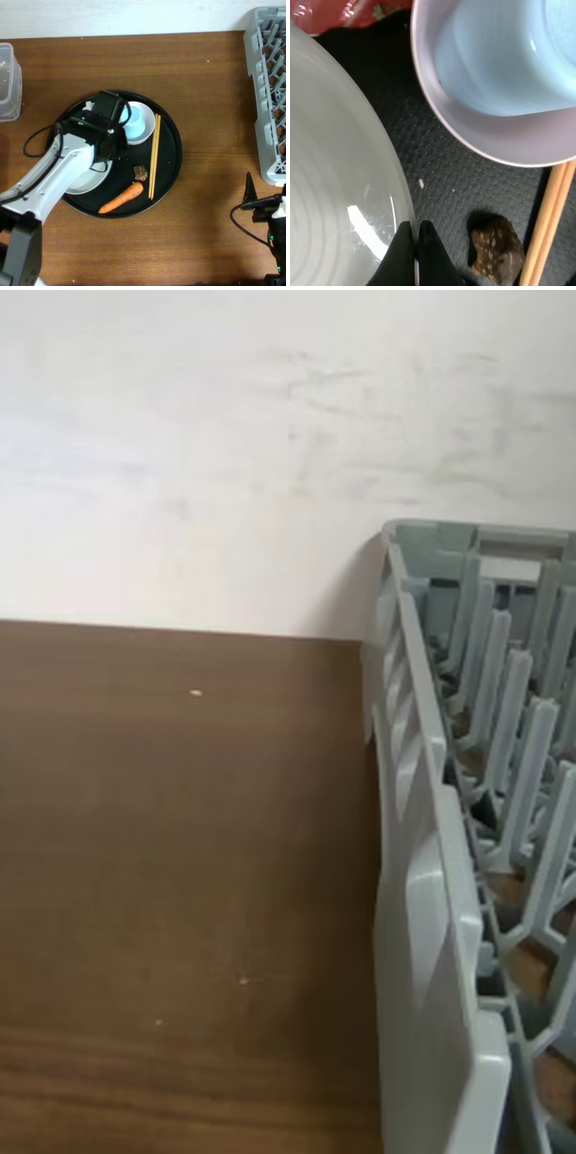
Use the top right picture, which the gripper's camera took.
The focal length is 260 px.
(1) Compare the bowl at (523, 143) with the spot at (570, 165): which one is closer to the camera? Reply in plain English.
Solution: Comparing the bowl at (523, 143) with the spot at (570, 165), the nearer to the camera is the bowl at (523, 143).
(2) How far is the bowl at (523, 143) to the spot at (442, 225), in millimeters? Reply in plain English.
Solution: As the crow flies, the bowl at (523, 143) to the spot at (442, 225) is 79 mm.
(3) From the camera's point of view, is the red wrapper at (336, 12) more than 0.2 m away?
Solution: No.
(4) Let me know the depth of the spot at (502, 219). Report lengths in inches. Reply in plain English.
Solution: Measured from the camera, the spot at (502, 219) is 7.1 in away.
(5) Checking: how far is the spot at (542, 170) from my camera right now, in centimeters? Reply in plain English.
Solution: In this image, the depth of the spot at (542, 170) is roughly 18.2 cm.
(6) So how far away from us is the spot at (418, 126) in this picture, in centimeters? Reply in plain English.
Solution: The depth of the spot at (418, 126) is 16.1 cm.
